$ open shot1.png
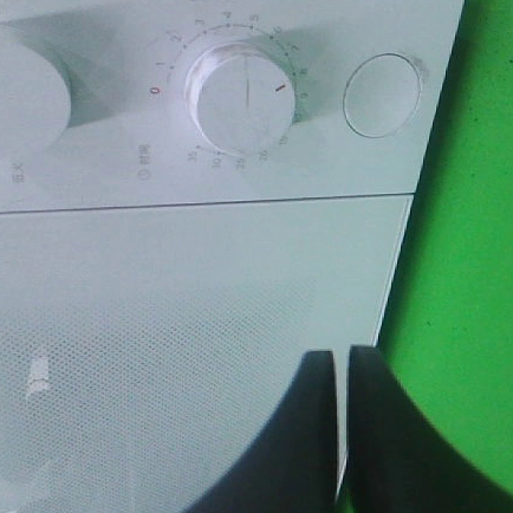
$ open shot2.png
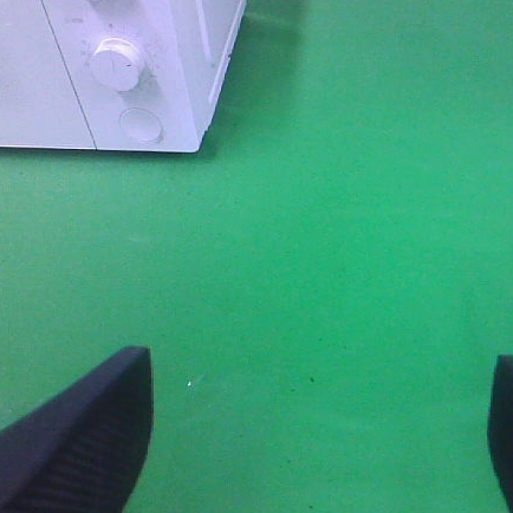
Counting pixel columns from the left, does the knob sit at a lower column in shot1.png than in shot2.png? no
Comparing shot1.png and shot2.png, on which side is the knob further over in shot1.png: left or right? right
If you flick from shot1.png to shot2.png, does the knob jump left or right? left
